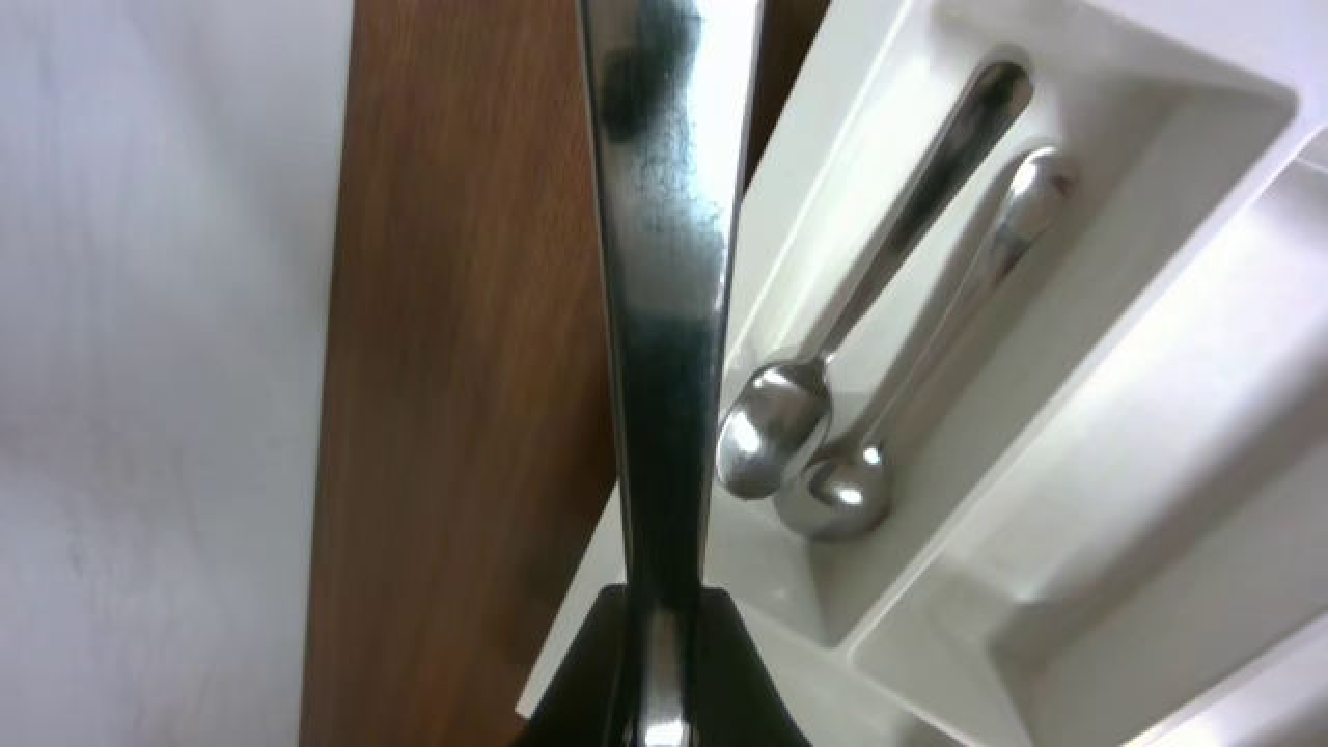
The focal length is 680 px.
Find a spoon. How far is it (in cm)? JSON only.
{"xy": [837, 501], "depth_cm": 29.7}
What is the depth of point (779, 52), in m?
0.244
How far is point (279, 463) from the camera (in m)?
0.432
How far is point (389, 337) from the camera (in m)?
0.384
